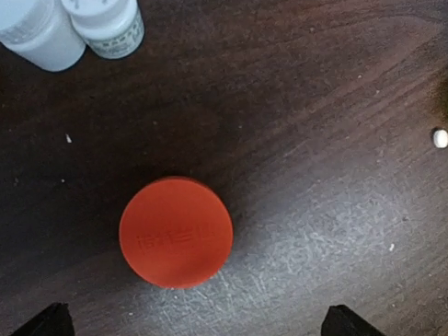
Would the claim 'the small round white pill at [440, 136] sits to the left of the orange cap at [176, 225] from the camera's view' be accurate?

no

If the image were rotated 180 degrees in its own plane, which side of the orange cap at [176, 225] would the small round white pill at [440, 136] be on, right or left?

left

